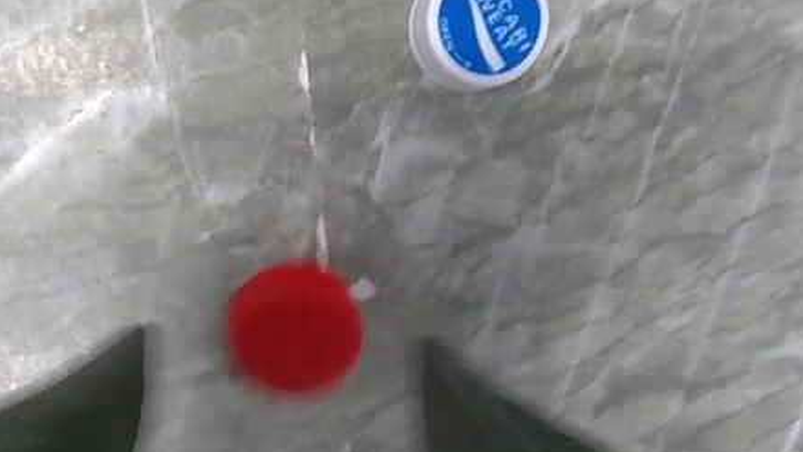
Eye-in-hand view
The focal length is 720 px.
> To put the red cap seen at (293, 317) at the white cap seen at (481, 11), which way in the frame must it move? Pick up or down.
1) down
2) up
2) up
> When the white cap seen at (481, 11) is moved to the red cap seen at (293, 317), does it go right or left in the photo?
1) left
2) right
1) left
> width of the red cap seen at (293, 317) more than 2 cm?
1) Yes
2) No
1) Yes
